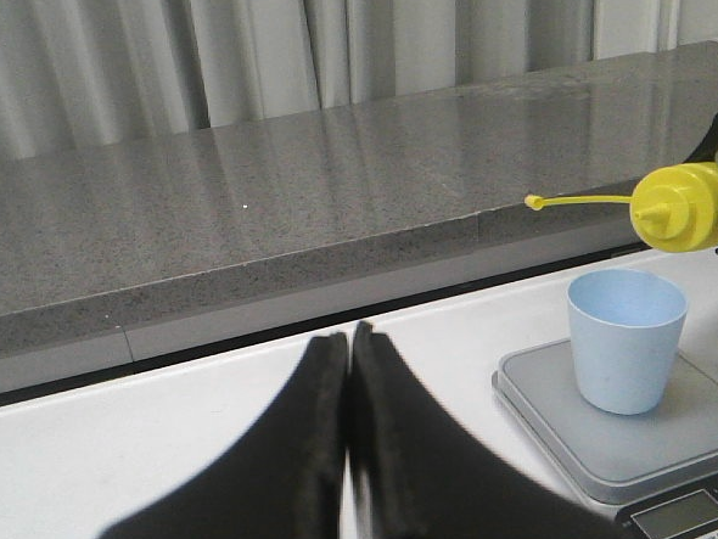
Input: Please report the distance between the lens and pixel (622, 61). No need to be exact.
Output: 121 centimeters.
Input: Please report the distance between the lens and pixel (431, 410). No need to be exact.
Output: 9 centimeters.
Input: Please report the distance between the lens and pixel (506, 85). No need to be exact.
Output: 114 centimeters.
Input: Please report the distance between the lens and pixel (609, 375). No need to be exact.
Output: 42 centimeters.
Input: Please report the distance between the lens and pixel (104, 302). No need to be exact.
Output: 56 centimeters.
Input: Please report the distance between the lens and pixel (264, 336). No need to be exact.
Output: 63 centimeters.
